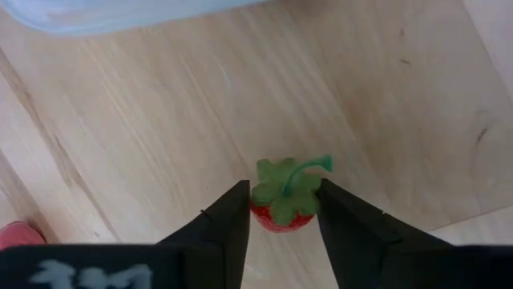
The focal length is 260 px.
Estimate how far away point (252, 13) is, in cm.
9.5
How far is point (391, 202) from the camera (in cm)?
9.8
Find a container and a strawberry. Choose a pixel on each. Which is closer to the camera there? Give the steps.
Container: at (65, 17), depth ≈ 12.0 cm
Strawberry: at (284, 203), depth ≈ 9.4 cm
Comparison: 9.4 < 12.0
Closer to the camera: strawberry
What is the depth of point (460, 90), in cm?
8.2
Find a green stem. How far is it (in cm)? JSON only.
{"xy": [323, 161], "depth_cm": 9.9}
